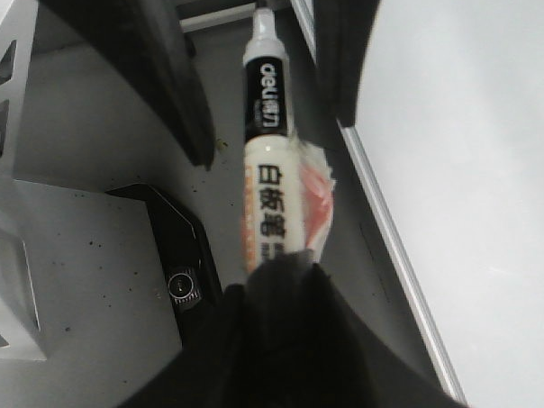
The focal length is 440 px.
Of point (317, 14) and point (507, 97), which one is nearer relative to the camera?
point (317, 14)

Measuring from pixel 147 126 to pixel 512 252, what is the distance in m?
1.00

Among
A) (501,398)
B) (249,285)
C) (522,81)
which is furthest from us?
(501,398)

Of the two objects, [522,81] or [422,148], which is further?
[422,148]

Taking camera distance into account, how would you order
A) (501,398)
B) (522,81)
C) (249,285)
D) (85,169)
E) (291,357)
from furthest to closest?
(85,169) > (501,398) > (522,81) > (249,285) > (291,357)

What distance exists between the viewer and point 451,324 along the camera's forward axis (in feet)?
1.26

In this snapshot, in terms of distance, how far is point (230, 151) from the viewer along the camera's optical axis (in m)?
1.16

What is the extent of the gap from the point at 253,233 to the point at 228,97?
112.1 centimetres

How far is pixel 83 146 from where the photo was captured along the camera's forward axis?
1135mm

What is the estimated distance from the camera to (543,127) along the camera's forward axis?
308mm

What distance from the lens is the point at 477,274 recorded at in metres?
0.36

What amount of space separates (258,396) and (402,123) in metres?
0.37

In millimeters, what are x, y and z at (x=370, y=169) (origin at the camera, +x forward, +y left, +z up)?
(435, -97, 34)

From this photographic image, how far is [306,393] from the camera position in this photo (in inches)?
2.64

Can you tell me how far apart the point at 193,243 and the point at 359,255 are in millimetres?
407

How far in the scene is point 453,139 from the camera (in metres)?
0.36

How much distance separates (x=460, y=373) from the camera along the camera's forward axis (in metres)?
0.38

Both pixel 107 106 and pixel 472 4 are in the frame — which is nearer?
pixel 472 4

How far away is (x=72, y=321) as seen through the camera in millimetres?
562

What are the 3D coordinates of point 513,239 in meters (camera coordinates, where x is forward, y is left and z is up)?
(0.333, -0.180, -0.026)

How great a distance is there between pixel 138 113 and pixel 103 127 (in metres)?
0.10

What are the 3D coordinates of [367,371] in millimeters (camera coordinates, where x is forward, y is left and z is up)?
(72, -15, -27)

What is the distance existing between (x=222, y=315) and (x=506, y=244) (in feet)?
1.00
